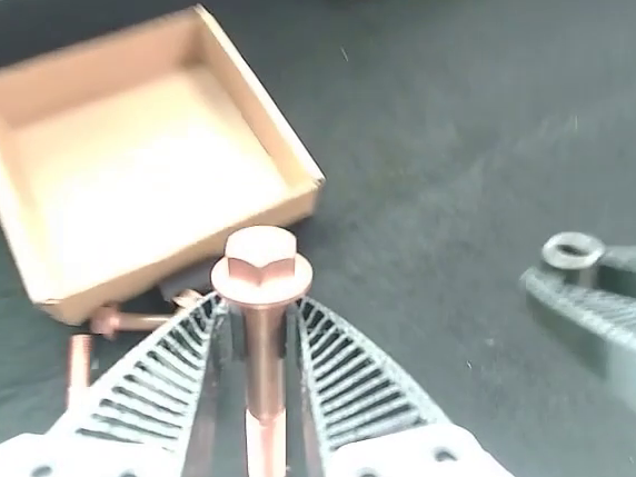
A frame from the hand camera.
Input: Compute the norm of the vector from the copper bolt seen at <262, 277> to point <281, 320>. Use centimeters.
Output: 1.3 cm
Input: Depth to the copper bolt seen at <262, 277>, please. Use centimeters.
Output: 11.1 cm
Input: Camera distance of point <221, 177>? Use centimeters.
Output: 32.1 cm
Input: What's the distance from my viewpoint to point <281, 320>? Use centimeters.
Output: 11.8 cm
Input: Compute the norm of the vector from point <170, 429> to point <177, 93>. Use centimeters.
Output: 30.4 cm
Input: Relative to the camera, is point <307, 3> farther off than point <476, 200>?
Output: yes
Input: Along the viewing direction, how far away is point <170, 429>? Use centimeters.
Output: 8.3 cm
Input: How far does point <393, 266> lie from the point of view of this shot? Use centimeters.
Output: 32.4 cm
